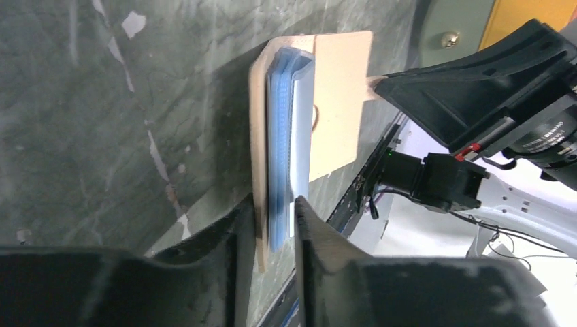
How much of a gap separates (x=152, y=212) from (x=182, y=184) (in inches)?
0.72

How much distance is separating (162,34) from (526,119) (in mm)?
244

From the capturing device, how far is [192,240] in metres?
0.089

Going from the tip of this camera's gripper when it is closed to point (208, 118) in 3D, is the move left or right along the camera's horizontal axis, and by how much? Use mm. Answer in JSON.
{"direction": "left", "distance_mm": 31}

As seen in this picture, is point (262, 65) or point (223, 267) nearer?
point (223, 267)

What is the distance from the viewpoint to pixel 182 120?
125 mm

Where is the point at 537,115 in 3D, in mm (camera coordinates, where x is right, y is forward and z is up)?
(175, 203, 35)

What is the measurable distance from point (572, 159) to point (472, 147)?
0.076 metres

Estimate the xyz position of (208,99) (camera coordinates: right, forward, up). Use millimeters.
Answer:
(-36, 134, 30)

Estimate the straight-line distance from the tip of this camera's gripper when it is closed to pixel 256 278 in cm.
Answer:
11.6

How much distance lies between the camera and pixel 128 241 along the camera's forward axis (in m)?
0.119

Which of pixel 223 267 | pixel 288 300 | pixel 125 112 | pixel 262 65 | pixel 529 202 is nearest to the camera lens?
pixel 223 267

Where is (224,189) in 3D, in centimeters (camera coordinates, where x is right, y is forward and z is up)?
(-3.5, 16.4, -1.3)

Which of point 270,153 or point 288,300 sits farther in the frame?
point 288,300

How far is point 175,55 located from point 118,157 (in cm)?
4.4

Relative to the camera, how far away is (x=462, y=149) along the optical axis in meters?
0.237

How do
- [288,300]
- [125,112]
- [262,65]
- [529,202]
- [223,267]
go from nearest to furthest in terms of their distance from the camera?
[223,267] → [125,112] → [262,65] → [288,300] → [529,202]

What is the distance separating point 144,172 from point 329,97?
0.433 feet

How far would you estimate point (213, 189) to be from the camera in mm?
157

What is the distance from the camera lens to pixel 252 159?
0.134 metres

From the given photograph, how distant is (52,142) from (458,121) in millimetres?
259

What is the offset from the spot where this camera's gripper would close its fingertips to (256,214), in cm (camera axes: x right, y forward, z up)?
(-0.9, -0.6, -0.6)

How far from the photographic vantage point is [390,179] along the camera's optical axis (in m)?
0.484

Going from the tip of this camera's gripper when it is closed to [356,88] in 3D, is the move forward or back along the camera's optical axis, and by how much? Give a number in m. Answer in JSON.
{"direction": "forward", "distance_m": 0.069}

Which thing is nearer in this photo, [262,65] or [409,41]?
[262,65]

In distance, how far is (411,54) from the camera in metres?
0.487

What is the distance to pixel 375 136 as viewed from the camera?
0.451 metres
